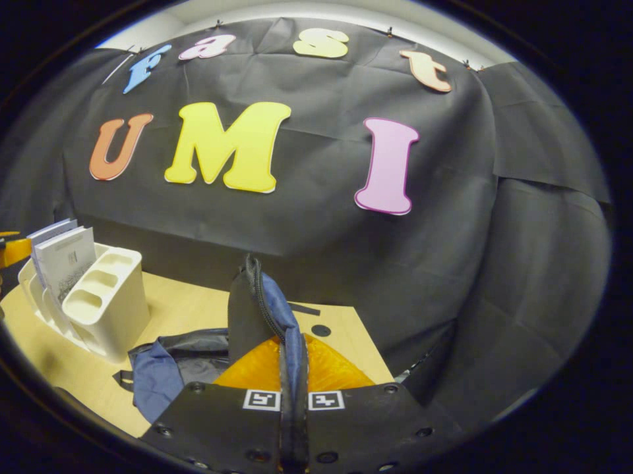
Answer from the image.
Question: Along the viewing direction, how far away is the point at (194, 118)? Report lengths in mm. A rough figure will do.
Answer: 498 mm

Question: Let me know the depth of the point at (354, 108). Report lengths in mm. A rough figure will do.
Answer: 512 mm

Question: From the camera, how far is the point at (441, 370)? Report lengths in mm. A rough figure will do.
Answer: 564 mm

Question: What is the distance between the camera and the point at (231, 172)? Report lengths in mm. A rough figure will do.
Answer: 542 mm

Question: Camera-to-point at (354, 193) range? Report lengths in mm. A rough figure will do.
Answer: 547 mm

